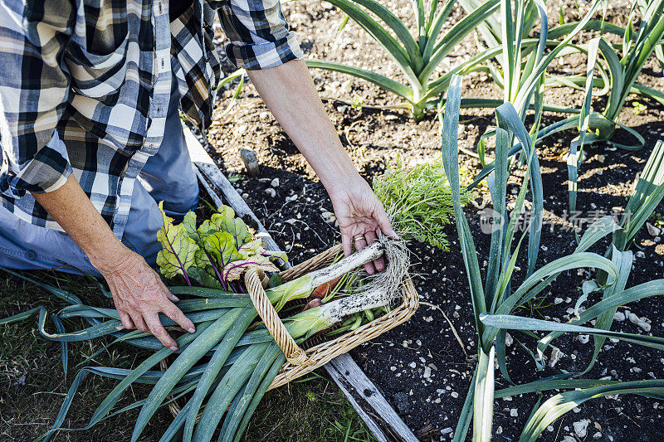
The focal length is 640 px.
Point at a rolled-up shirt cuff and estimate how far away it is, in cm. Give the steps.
Position in the image: (264, 53)
Endpoints: (228, 57), (300, 49)
Size in the image = √((300 − 228)² + (57 − 49)²) = 72 px
True size ≈ 11.1 cm
Depth = focal length × true size / size in the image = 640 × 11.1 / 72 = 98.7 cm
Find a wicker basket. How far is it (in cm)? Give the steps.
Position in the image: (326, 347)
Endpoints: (162, 365), (416, 298)
Size in the image = √((416 − 162)² + (365 − 298)²) = 263 px
True size ≈ 40.0 cm
Depth = focal length × true size / size in the image = 640 × 40.0 / 263 = 97.3 cm
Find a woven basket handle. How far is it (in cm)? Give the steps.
Position in the image: (273, 320)
Endpoints: (246, 273), (300, 365)
Size in the image = √((300 − 246)² + (365 − 273)²) = 107 px
True size ≈ 15.5 cm
Depth = focal length × true size / size in the image = 640 × 15.5 / 107 = 92.7 cm
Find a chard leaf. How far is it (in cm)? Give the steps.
Position in the image: (174, 248)
Endpoints: (162, 201), (187, 281)
Size in the image = √((187 − 162)² + (281 − 201)²) = 84 px
True size ≈ 13.2 cm
Depth = focal length × true size / size in the image = 640 × 13.2 / 84 = 100.6 cm
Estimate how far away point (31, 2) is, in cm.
69.2
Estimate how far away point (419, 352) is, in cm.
105.9
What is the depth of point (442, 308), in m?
1.102
